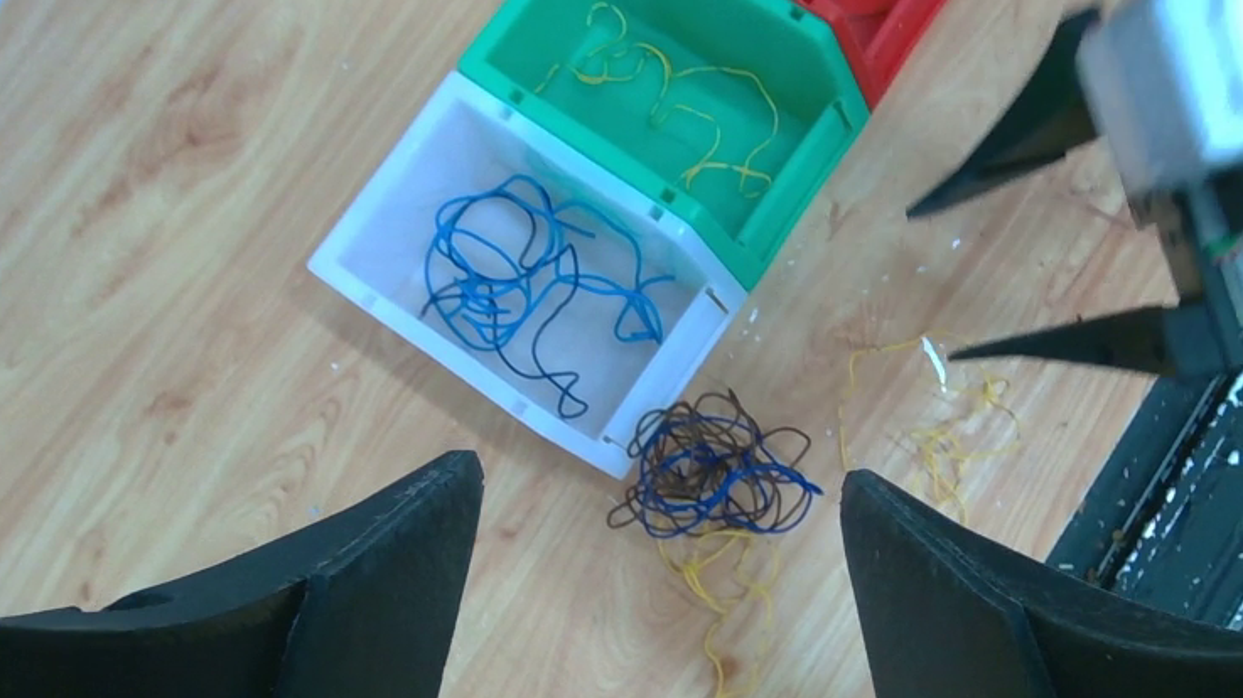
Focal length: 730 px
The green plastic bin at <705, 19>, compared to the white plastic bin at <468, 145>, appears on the right side in the image.
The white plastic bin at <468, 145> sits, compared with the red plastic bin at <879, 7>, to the left in the photo.
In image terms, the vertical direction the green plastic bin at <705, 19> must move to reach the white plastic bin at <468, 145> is down.
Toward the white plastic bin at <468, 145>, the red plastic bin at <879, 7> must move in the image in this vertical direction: down.
